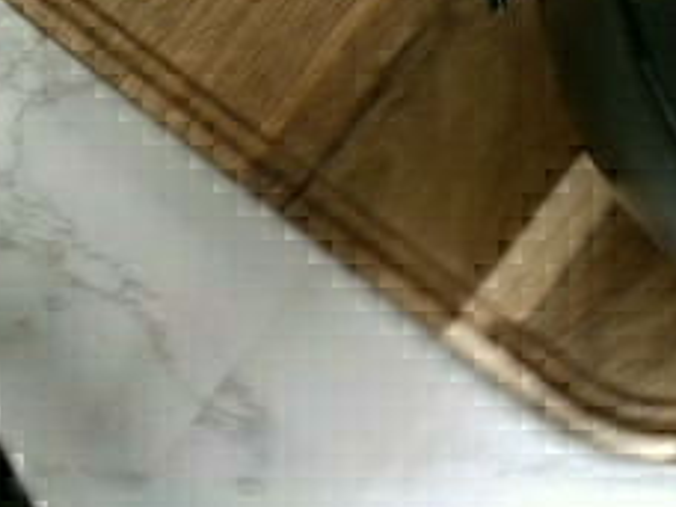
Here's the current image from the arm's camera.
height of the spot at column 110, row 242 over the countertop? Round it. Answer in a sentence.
Its height is 0 centimetres.
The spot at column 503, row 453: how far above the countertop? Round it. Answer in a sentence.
It's 0 centimetres up.
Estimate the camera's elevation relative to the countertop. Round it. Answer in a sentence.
It's 27 centimetres up.
